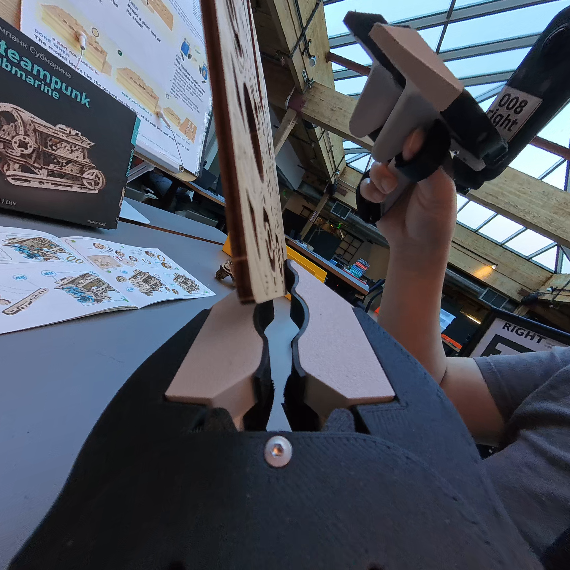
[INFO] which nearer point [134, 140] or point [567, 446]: Point [567, 446]
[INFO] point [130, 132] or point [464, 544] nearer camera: Point [464, 544]
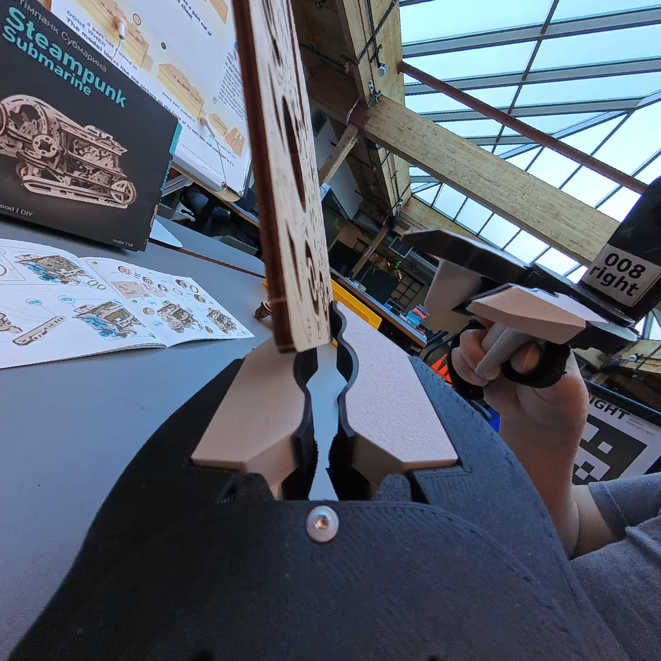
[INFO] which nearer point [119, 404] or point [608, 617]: Point [119, 404]
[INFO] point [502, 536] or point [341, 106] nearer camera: Point [502, 536]
